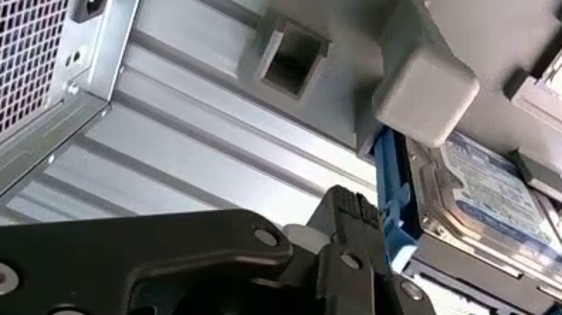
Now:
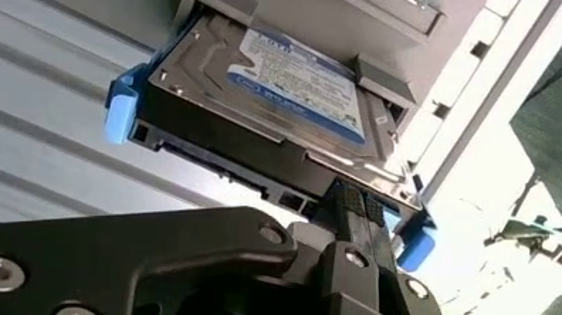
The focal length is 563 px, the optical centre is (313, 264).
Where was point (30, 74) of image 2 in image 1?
[217, 153]
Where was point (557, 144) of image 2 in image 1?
out of view
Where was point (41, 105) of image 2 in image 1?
[222, 179]
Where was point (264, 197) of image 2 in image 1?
out of view
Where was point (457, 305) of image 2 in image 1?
out of view
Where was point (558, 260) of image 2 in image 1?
out of view
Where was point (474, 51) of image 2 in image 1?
out of view
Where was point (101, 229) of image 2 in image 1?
on the gripper
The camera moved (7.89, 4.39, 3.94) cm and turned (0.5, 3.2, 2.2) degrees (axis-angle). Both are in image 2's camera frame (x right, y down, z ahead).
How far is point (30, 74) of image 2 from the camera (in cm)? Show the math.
Same point in image 1: (217, 153)
Lens distortion: small
Corrected for the turn = (217, 153) rotated by (-0.5, -3.2, -2.2) degrees = (180, 161)
Parallax in x = 180 - 30 = 150 px
Pixels from centre = 180 - 313 = -133 px
Depth = (focal length * move right - pixels from centre * move ahead) / parallax = (563 * 7.89 - (-133) * 3.94) / 150 = (4442.07 - (-524.02)) / 150 = 4966.09 / 150 = 33.1 cm
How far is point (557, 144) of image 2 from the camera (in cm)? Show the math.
Same point in image 1: out of view, so can't triangulate
Depth ≈ 121.6 cm
